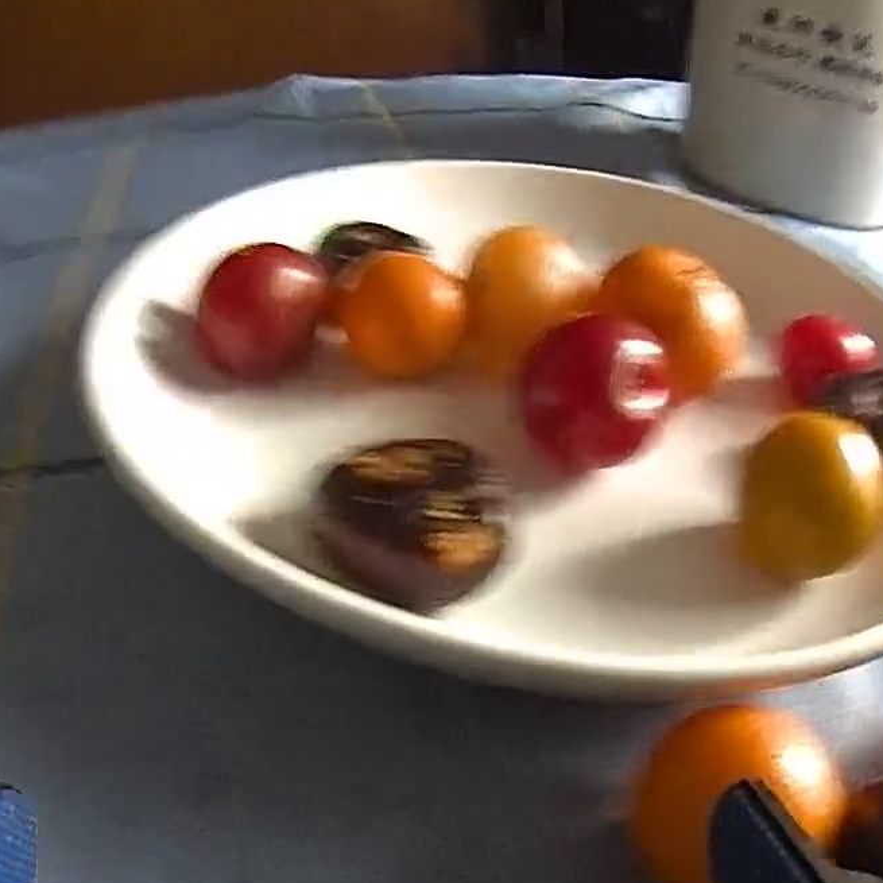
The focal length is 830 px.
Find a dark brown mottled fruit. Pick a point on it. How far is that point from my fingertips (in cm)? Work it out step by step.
Where the fingertips would meet: at (369, 776), depth: about 13.1 cm
Dark brown mottled fruit: at (409, 515), depth: about 16.0 cm
Forward = object depth - fingertip depth = 16.0 - 13.1 = 2.9 cm
Right of the fingertips: about 0.8 cm
Down from the fingertips: about -4.3 cm
Total distance = sqrt(forward^2 + right^2 + down^2) = sqrt(2.9^2 + 0.8^2 + (-4.3)^2) = 5.2 cm
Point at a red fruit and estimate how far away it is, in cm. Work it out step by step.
Pixel: (596, 392)
Opposite edges: (579, 317), (612, 463)
Span in pixels = sqrt((612 - 579)^2 + (463 - 317)^2) = 150 px
Actual span: about 3.6 cm
Depth = focal length * actual span / span in pixels = 830 * 3.6 / 150 = 19.9 cm
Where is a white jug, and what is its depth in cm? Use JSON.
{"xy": [813, 28], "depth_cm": 31.1}
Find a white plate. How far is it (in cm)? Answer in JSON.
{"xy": [619, 588], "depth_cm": 18.0}
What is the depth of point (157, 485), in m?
0.158
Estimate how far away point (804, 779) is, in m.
0.120
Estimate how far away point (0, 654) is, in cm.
17.9
